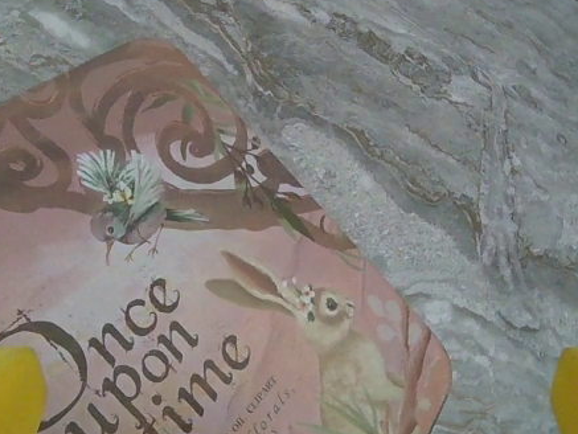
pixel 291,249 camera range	18.8 centimetres
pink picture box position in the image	124,301
